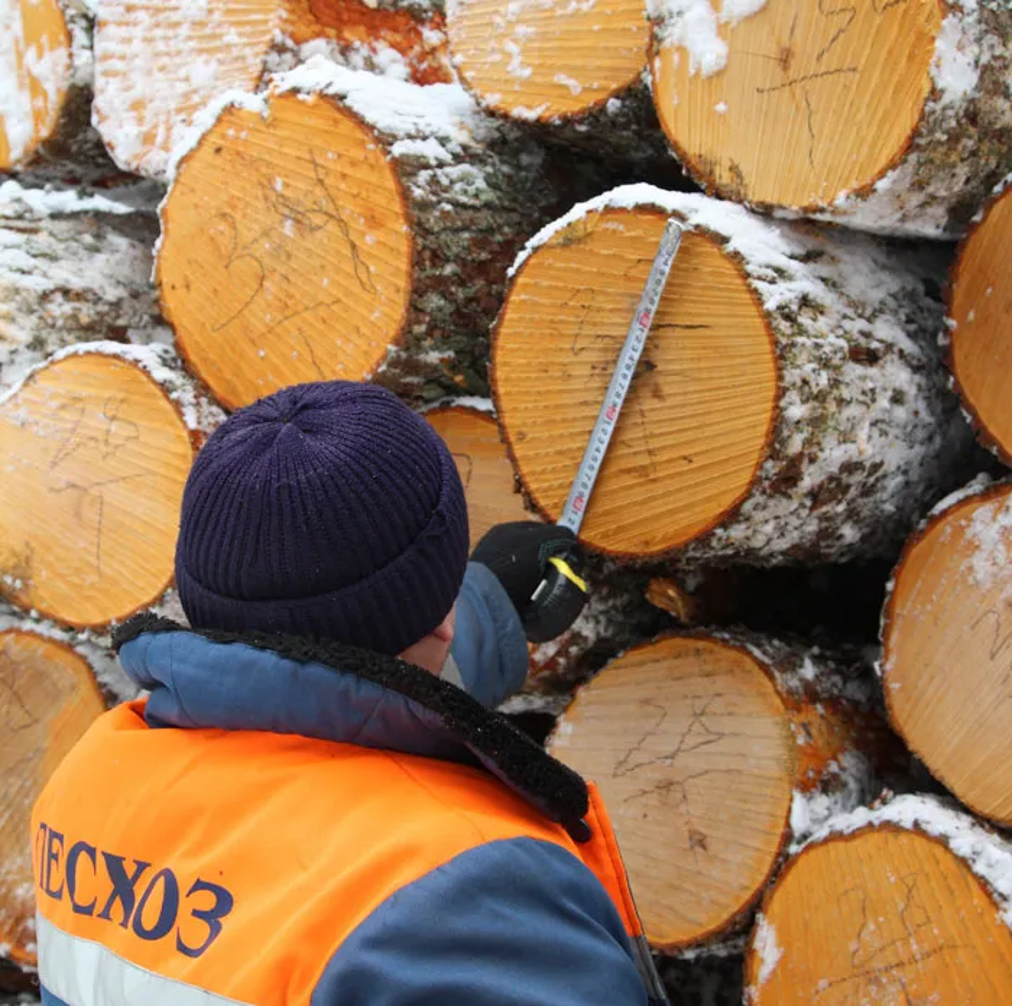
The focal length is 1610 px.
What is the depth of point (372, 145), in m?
1.732
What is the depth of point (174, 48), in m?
2.011
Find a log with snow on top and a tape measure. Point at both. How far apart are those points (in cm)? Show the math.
Log with snow on top: pixel (730, 380), depth ~ 155.0 cm
Tape measure: pixel (564, 564), depth ~ 163.6 cm
Gap across the image ~ 23.9 cm
Depth gap = 163.6 - 155.0 = 8.6 cm
Distance = sqrt(gap across the image**2 + depth gap**2) = sqrt(23.9**2 + 8.6**2) = 25.4 cm
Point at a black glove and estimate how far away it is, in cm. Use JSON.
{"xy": [522, 557], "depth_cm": 161.6}
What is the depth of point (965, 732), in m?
1.578
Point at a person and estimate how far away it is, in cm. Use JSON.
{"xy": [331, 755], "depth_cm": 116.8}
